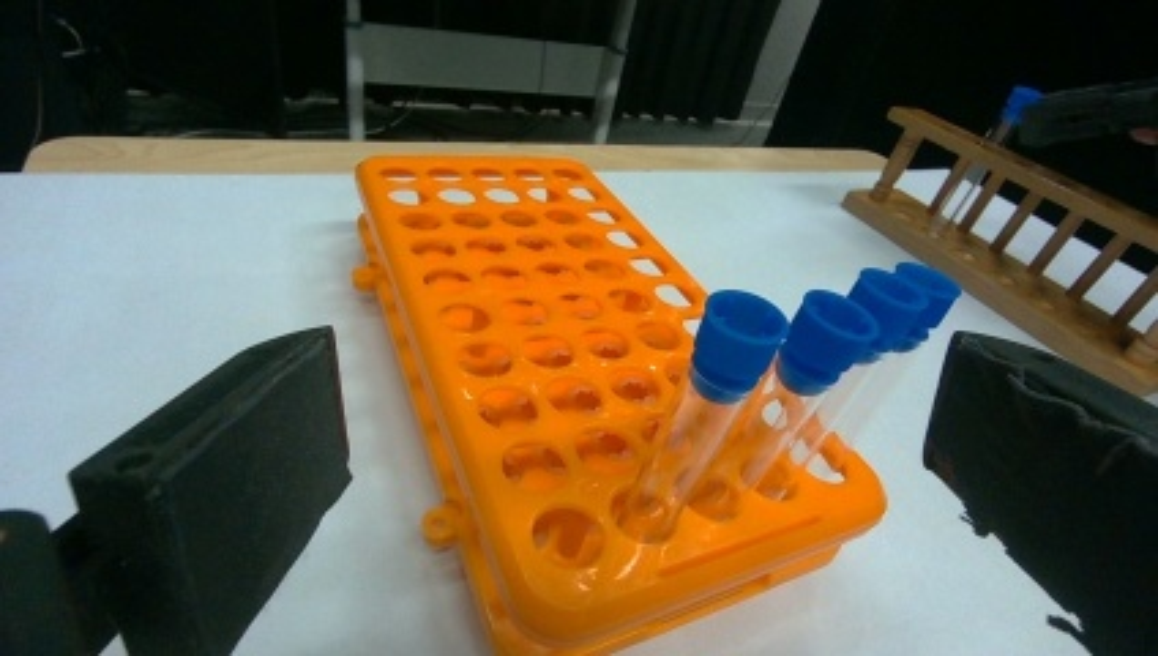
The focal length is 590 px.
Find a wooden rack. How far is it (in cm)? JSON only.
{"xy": [1091, 334], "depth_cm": 37.3}
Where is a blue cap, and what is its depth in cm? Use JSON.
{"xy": [741, 332], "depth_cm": 11.5}
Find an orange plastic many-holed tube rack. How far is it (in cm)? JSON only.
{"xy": [542, 302], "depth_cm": 22.5}
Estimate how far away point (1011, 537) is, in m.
0.074
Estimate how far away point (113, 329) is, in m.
0.234
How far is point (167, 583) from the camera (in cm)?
5.6
